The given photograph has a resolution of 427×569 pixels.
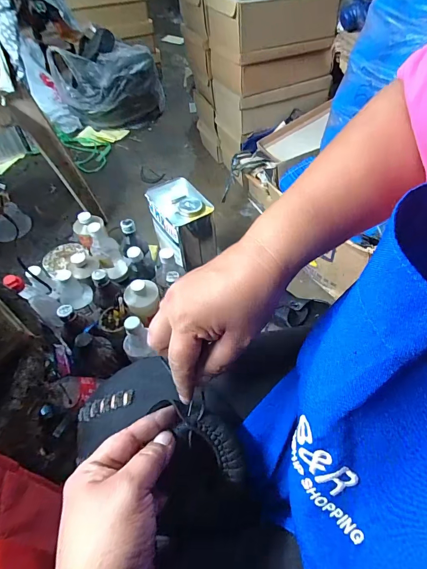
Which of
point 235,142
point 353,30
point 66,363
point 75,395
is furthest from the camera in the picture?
point 235,142

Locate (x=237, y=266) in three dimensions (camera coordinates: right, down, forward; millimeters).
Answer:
(19, -13, 254)

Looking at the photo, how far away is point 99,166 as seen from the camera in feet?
4.263

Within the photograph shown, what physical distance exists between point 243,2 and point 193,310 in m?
0.892

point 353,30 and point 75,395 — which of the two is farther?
point 353,30

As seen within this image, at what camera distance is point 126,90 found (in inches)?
53.28

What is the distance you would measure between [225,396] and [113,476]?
0.360ft

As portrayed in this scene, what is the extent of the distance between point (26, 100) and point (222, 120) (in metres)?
0.529

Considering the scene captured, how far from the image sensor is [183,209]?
789mm

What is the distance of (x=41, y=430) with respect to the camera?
0.677m

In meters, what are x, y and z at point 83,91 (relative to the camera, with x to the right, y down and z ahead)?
(-0.467, -0.711, 1.338)

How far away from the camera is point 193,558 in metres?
0.285

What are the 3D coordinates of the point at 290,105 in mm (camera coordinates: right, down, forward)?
(236, -535, 1011)

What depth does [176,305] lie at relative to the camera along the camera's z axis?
0.837 feet

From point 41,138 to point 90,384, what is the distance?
0.592 m

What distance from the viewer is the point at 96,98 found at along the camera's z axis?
133.9cm

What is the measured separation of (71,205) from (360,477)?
1.144 m

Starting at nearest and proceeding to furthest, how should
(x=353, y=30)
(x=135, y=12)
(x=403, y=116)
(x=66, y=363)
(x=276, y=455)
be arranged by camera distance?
1. (x=403, y=116)
2. (x=276, y=455)
3. (x=66, y=363)
4. (x=353, y=30)
5. (x=135, y=12)

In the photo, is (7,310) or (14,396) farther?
(7,310)

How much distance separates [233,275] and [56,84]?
57.65 inches

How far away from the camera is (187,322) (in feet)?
0.807

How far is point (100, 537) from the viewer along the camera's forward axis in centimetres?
19.8

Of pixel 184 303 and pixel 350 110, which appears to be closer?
pixel 184 303
